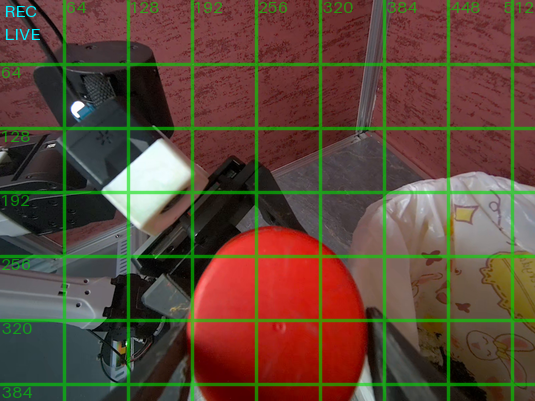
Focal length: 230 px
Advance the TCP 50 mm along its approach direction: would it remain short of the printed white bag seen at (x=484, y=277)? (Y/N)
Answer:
Y.
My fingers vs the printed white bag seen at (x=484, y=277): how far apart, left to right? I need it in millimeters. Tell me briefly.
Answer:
Best guess: 230 mm to the right.
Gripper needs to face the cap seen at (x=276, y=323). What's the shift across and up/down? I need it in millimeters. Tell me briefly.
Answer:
2 mm to the left and 18 mm up, then it's aligned.
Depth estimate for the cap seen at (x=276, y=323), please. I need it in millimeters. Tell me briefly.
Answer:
I'd say 76 mm.
